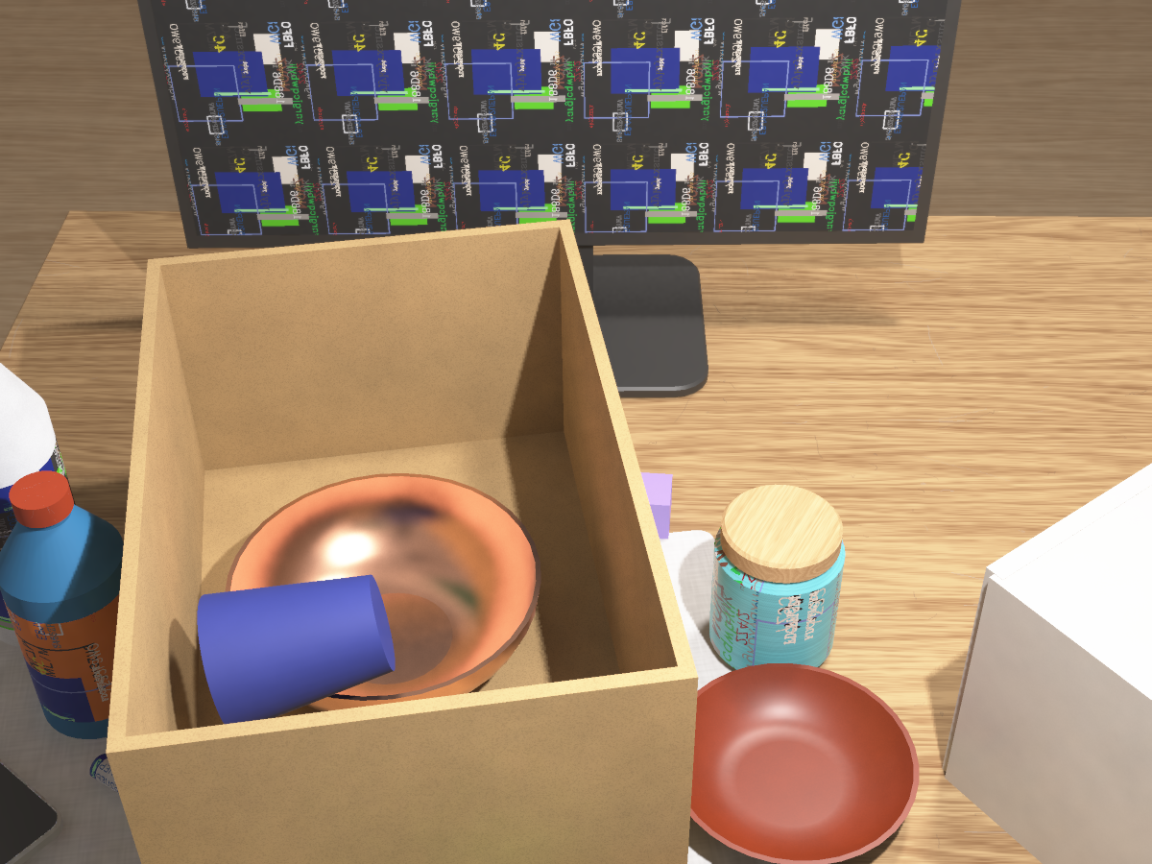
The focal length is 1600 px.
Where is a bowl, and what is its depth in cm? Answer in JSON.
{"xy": [421, 569], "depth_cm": 99.2}
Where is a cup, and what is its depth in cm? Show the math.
Location: (292, 644)
Edge pixels: (202, 660), (391, 636)
Span in pixels = √((391 − 202)² + (660 − 636)²) = 191 px
True span ≈ 9.6 cm
Depth = focal length × true span ÷ span in pixels = 1600 × 9.6 ÷ 191 = 80.4 cm
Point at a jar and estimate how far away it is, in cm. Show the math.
Location: (776, 578)
Edge pixels: (772, 663), (783, 485)
Span in pixels = √((783 − 772)² + (663 − 485)²) = 178 px
True span ≈ 10.2 cm
Depth = focal length × true span ÷ span in pixels = 1600 × 10.2 ÷ 178 = 91.7 cm
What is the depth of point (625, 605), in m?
0.879
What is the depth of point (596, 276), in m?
1.235
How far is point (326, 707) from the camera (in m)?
0.864
